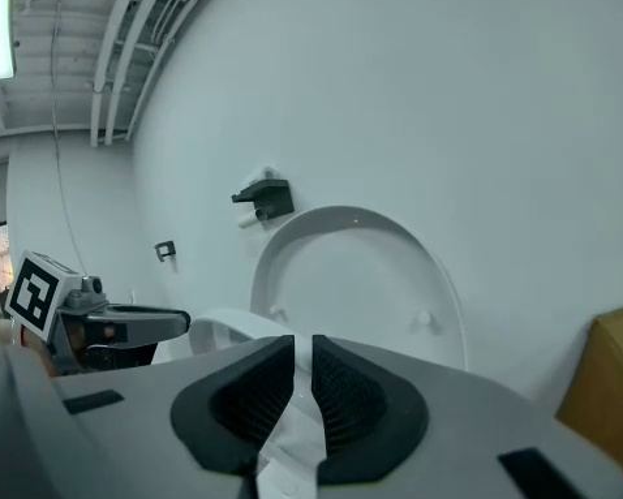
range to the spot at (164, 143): 106.6 centimeters
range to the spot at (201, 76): 71.1 centimeters
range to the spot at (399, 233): 24.2 centimeters
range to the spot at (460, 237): 34.8 centimeters
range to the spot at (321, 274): 32.1 centimeters
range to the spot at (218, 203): 79.0 centimeters
